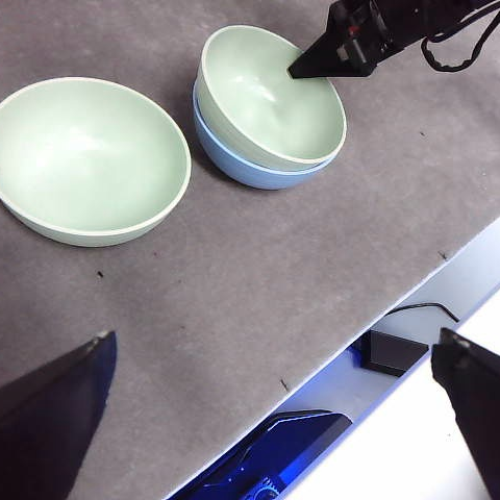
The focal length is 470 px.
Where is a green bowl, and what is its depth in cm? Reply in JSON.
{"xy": [83, 155], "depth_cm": 38.2}
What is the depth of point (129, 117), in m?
0.379
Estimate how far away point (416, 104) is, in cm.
58.3
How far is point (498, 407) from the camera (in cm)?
8.9
